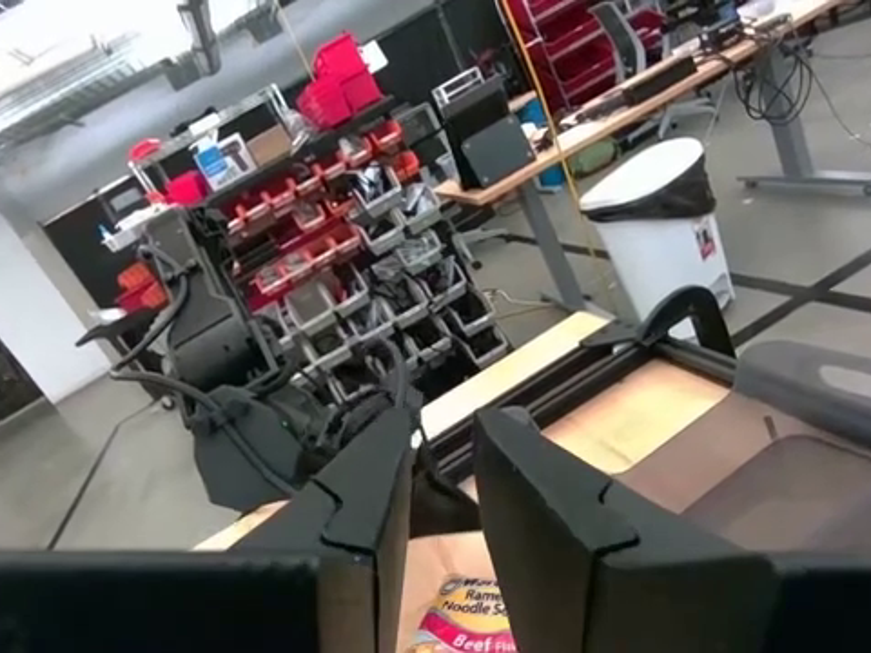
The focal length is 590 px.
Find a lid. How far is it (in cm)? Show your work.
Position in the image: (659, 164)
Endpoints: (581, 210), (700, 142)
Apparent span = sqrt((700 - 581)**2 + (210 - 142)**2) = 137 px
Physical span ~ 49.9 cm
Depth = focal length * physical span / apparent span = 590 * 49.9 / 137 = 214.9 cm
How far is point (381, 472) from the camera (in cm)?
7.7
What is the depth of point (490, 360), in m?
2.292
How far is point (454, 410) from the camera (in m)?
0.712
